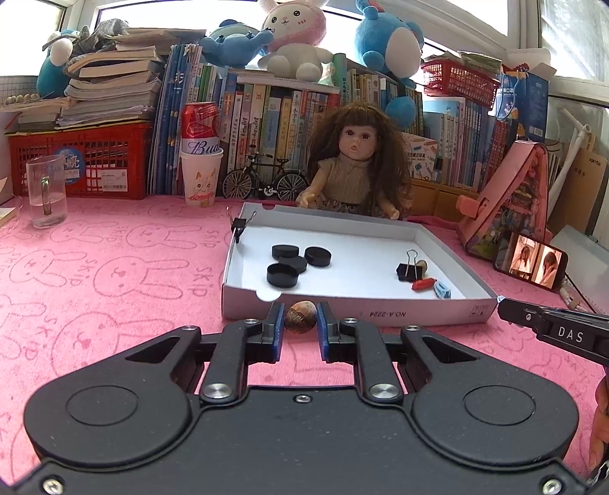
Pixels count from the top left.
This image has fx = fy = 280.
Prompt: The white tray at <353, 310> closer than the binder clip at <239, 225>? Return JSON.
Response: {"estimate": true}

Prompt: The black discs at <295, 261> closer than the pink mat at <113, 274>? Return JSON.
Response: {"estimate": false}

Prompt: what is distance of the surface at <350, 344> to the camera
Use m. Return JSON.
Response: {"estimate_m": 0.099}

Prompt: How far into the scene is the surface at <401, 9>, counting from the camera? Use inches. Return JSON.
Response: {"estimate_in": 22.8}

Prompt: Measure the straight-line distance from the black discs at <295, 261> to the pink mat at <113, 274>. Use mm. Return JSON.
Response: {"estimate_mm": 211}

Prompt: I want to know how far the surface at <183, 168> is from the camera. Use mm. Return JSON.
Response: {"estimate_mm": 457}

